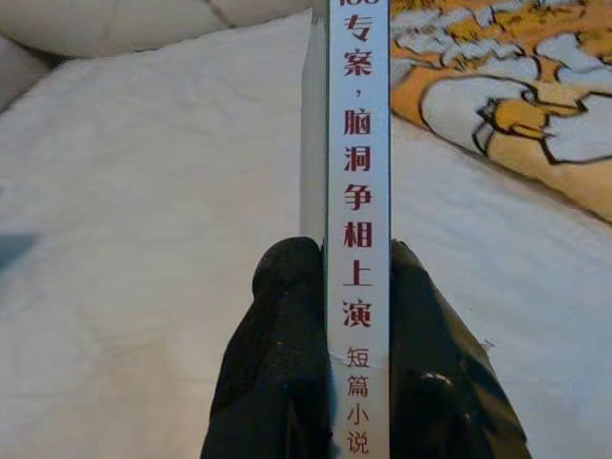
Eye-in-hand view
- Please report the distance between the lens and pixel [332, 437].
a) 0.018 m
b) 0.064 m
c) 0.041 m
d) 0.027 m
- b
- Please report the distance between the lens and pixel [130, 48].
a) 0.303 m
b) 0.550 m
c) 0.999 m
- c
- Please report the distance between the lens and pixel [177, 183].
a) 0.262 m
b) 0.537 m
- b
- Please report the distance between the lens and pixel [488, 144].
a) 0.265 m
b) 0.445 m
- b
- Please report the distance between the lens and pixel [65, 18].
a) 0.958 m
b) 1.692 m
c) 5.285 m
d) 2.991 m
- a
- Please report the distance between the lens and pixel [24, 199].
a) 0.277 m
b) 0.562 m
- b
- How far back from the lens is pixel [558, 425]?
a) 0.259 m
b) 1.019 m
c) 0.130 m
d) 0.514 m
- a
